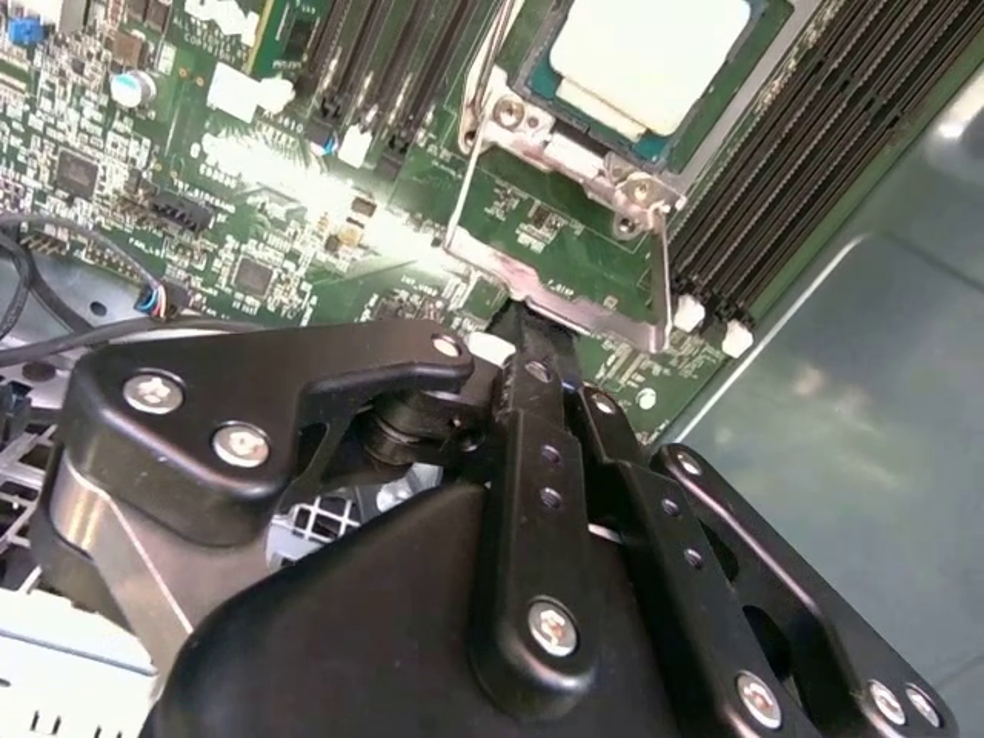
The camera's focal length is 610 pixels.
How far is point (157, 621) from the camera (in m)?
0.06
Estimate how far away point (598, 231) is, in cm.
19.8
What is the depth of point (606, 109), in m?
0.17
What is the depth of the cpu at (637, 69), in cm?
16.7
